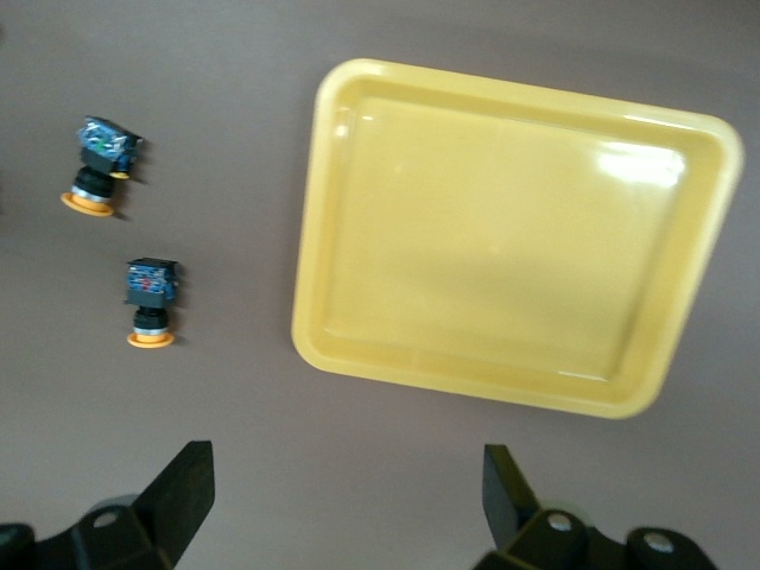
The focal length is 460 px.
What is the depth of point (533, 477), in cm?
47.1
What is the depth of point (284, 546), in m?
0.51
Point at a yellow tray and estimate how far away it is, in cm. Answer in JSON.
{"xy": [356, 355], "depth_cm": 42.7}
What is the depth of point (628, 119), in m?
0.35
